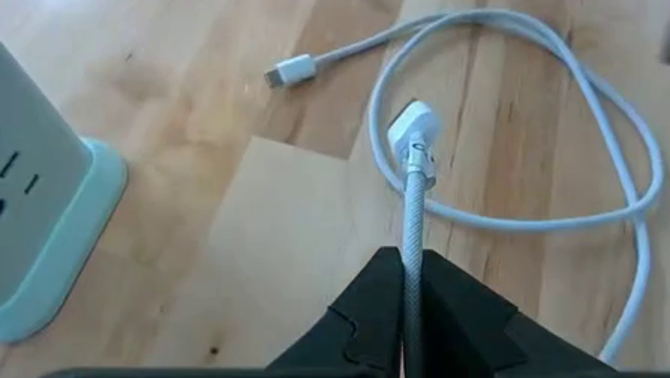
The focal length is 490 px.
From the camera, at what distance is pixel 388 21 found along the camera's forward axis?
0.250m

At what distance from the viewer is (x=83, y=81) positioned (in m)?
0.230

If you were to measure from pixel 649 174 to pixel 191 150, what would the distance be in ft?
0.664

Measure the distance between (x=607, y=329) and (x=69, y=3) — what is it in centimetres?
29.1

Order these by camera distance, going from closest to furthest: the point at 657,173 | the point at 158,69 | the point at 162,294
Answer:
the point at 162,294 < the point at 657,173 < the point at 158,69

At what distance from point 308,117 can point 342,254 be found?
0.220ft

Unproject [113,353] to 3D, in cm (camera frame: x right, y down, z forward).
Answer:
(-7.7, 5.7, 17.4)

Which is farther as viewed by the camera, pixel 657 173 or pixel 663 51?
pixel 663 51

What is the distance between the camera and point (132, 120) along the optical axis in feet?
0.723

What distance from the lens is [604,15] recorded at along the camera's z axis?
254mm

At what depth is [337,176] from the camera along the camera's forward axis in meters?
0.207

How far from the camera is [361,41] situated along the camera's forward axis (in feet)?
0.796

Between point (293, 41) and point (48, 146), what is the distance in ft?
0.401

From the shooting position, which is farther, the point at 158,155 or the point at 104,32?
the point at 104,32

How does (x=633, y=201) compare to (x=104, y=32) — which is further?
(x=104, y=32)

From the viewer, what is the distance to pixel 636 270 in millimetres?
187

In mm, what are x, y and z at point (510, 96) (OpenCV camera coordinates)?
(84, -44, 227)

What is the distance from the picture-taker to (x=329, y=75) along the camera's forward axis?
9.17 inches

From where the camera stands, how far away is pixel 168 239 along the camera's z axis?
0.636 feet

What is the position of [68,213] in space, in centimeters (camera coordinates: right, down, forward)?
(-9.7, 0.9, 18.2)

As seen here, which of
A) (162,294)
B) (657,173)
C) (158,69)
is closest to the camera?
(162,294)

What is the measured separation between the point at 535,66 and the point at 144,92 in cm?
18.9

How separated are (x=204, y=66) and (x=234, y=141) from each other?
4.7 centimetres
